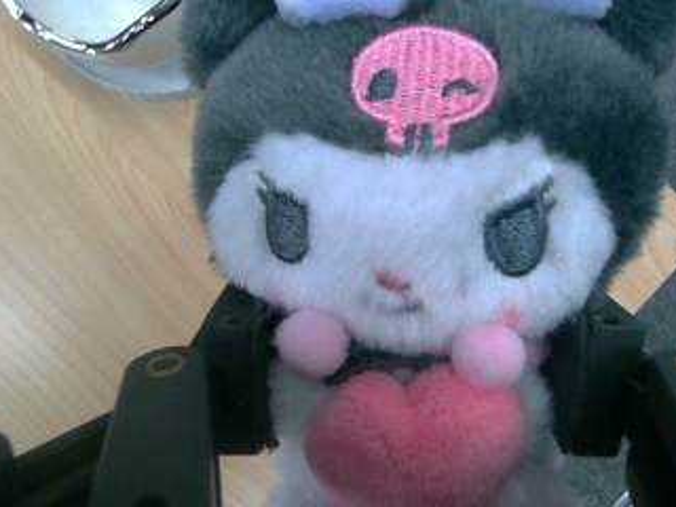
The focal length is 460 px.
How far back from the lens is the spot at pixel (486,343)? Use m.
0.068m

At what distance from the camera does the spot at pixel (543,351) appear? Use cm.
7.8cm

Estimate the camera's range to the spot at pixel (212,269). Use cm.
31.4cm

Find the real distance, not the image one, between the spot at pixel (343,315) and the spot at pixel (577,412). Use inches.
1.6in

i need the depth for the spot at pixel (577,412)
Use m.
0.074m

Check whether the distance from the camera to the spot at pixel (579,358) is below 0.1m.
Yes

